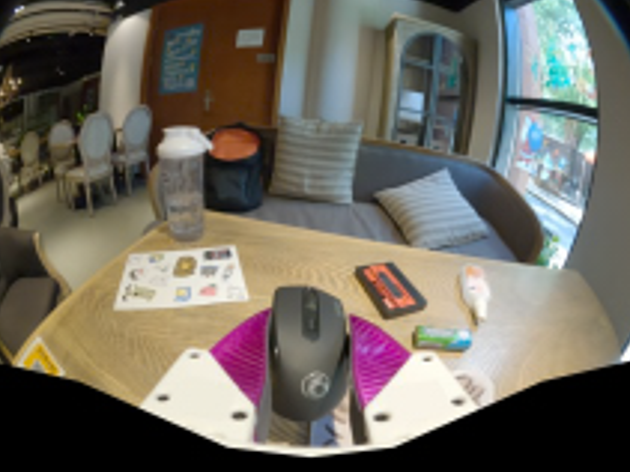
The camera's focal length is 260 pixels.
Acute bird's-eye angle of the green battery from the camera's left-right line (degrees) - 15°
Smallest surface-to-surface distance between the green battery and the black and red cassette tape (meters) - 0.038 m
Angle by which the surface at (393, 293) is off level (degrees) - 1°
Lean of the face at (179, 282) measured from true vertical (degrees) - 90°
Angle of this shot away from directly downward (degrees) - 61°
